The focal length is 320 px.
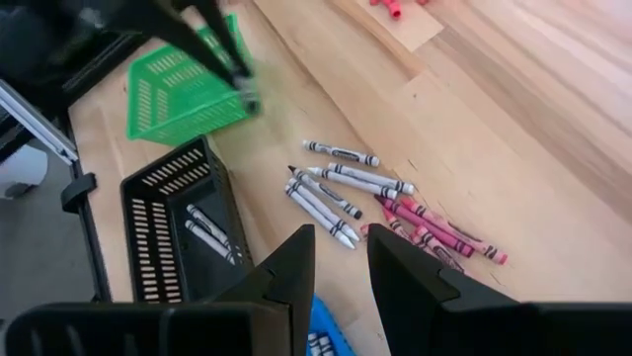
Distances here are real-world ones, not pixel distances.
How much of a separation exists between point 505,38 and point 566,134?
108 millimetres

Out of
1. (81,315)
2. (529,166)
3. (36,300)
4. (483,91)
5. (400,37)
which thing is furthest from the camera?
(36,300)

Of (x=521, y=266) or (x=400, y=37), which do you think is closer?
(x=521, y=266)

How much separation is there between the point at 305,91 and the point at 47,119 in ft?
1.399

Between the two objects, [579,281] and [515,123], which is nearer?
[579,281]

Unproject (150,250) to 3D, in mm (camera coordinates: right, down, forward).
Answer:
(-166, 71, 323)

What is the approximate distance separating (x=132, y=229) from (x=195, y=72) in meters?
0.211

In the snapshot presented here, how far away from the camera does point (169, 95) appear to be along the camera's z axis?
42.2 cm

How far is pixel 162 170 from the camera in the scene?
0.336 m

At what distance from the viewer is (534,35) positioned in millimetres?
289

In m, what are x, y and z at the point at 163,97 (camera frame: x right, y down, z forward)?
(-0.196, -0.109, 0.415)

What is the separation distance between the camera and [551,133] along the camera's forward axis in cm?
26.1

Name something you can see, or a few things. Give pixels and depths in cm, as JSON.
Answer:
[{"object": "black tray", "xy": [183, 218], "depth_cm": 35.9}]

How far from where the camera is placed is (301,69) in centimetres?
36.9

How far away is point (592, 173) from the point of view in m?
0.243

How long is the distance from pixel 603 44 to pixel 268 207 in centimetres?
33.0

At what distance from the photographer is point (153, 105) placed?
397mm

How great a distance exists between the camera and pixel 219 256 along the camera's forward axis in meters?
0.329
